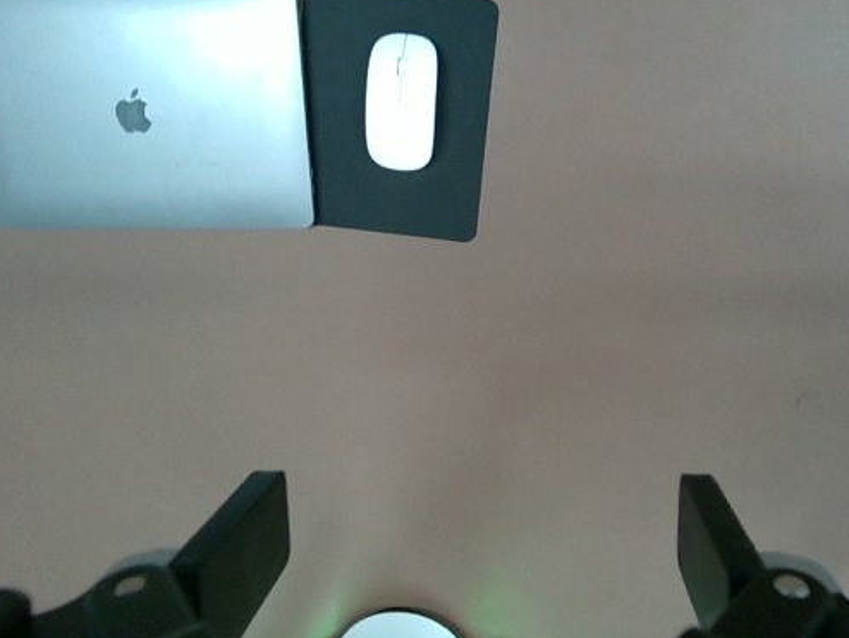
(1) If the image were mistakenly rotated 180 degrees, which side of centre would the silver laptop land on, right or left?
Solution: Right.
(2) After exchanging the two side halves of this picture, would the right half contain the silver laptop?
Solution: Yes.
